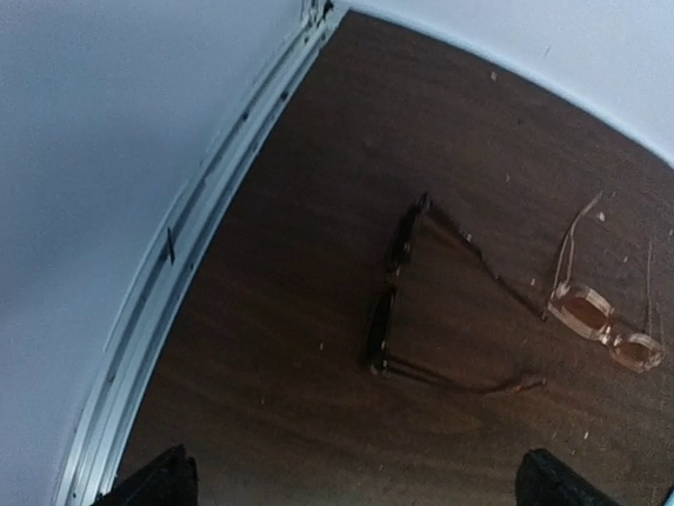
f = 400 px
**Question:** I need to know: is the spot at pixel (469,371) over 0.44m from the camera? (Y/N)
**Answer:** N

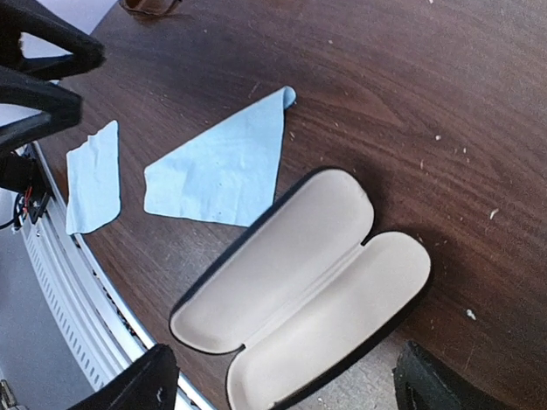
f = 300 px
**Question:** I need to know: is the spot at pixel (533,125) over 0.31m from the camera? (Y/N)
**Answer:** N

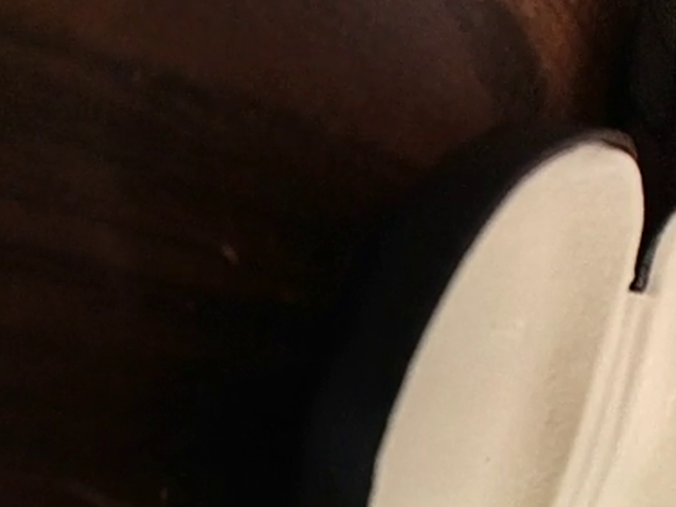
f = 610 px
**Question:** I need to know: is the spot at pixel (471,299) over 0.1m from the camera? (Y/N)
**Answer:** N

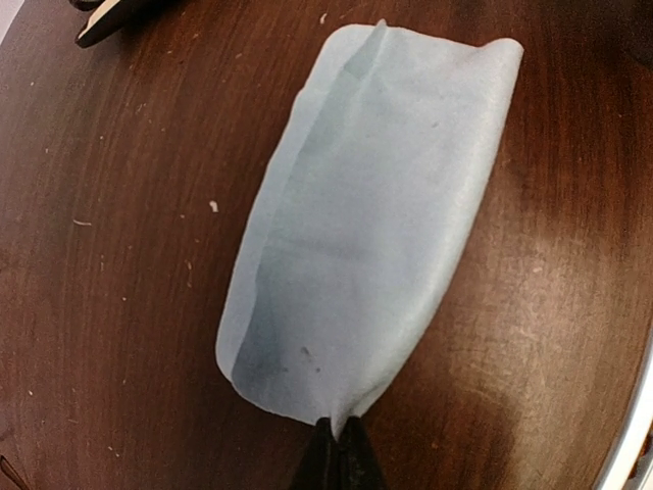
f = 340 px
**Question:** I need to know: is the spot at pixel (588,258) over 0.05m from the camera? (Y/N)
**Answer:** Y

